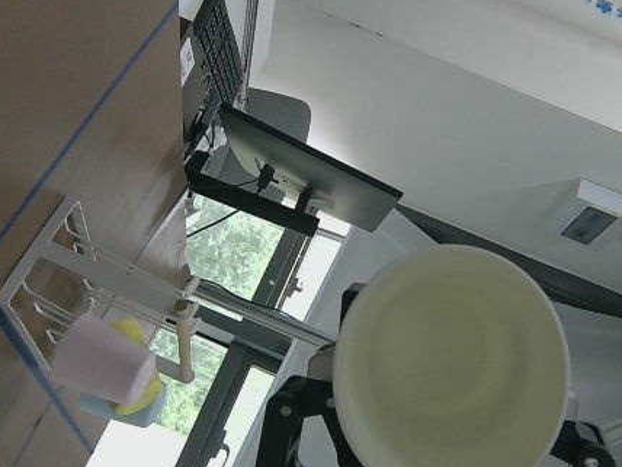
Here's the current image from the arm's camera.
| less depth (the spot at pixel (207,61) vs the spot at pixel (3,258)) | The spot at pixel (3,258). |
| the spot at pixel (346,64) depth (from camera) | 2.54 meters. |
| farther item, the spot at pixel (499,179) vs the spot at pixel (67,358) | The spot at pixel (499,179). |
